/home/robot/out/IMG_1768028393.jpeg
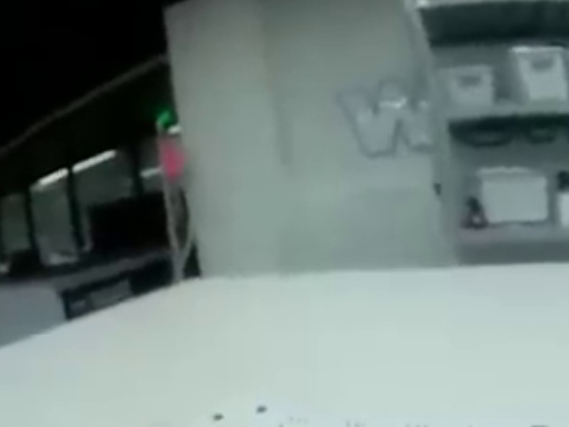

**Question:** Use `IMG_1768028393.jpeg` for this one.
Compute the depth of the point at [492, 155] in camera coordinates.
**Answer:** Roughly 2065mm

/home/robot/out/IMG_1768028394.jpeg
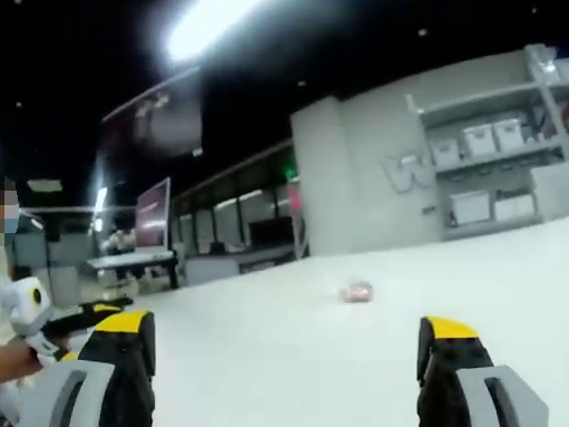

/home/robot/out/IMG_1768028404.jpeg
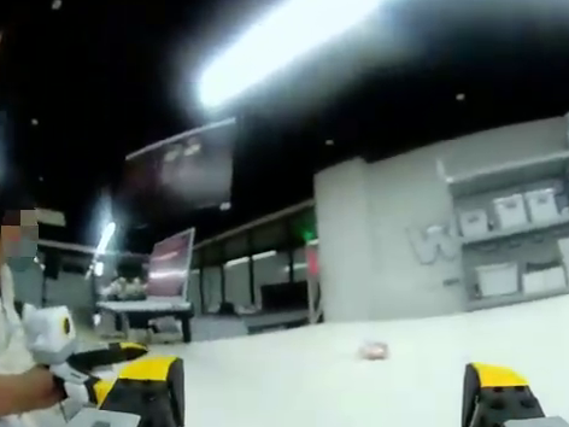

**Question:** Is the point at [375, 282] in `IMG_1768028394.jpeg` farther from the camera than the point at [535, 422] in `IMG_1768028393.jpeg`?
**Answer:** Yes

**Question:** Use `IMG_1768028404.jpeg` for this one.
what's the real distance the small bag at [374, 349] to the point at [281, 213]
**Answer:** Roughly 3582mm

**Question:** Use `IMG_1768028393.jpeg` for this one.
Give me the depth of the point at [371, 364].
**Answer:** Roughly 358mm

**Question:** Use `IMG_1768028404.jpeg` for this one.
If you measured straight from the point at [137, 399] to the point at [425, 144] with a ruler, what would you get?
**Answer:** Roughly 3306mm

